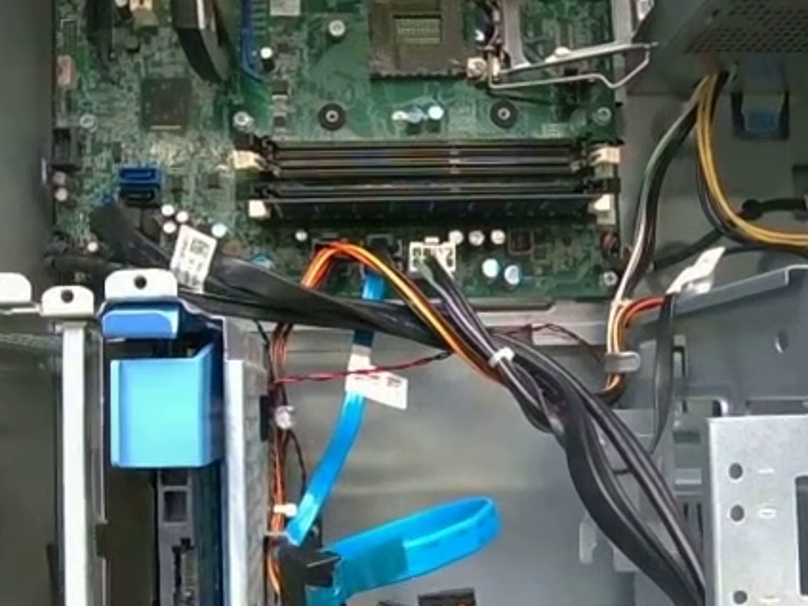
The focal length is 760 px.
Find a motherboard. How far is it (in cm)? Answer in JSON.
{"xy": [330, 109], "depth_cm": 32.7}
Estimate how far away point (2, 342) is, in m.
0.259
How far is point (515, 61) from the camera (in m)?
0.321
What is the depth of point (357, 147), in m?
0.320
